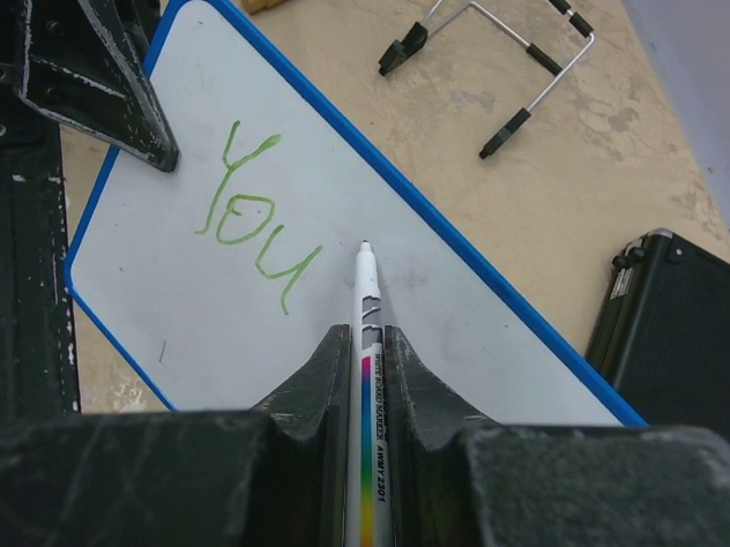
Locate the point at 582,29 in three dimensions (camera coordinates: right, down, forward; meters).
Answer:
(0.221, -0.248, 0.456)

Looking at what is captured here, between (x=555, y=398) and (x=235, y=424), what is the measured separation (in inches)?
6.71

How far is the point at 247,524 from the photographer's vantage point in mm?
32

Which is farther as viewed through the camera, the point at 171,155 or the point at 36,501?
the point at 171,155

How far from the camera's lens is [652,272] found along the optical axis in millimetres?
422

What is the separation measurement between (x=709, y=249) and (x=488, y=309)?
48.3cm

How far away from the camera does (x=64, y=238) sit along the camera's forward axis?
16.36 inches

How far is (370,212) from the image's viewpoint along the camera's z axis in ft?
0.629

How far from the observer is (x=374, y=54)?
526 millimetres

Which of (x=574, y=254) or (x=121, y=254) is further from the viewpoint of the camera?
(x=574, y=254)

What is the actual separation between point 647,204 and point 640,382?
9.27 inches

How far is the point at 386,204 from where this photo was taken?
0.188 m

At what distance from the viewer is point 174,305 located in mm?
254

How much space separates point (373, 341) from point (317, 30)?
0.499m

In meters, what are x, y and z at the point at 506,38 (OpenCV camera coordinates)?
(0.176, -0.292, 0.562)

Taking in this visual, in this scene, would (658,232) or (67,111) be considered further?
(658,232)

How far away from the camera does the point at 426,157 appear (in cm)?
49.4
